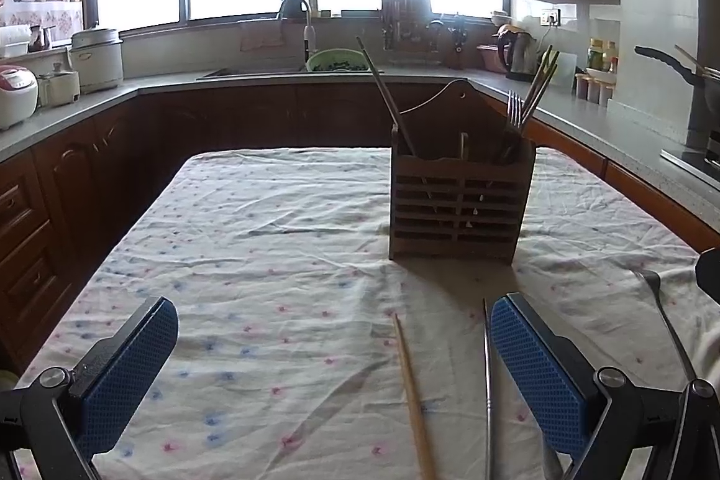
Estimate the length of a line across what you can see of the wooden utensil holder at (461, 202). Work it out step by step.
Physical size: about 19.4 cm
Opposite edges: (455, 79), (461, 258)
Size in the image = sqrt((461 - 455)^2 + (258 - 79)^2) = 179 px
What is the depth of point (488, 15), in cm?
202.3
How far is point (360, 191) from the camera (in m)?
0.570
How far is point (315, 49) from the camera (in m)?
1.864
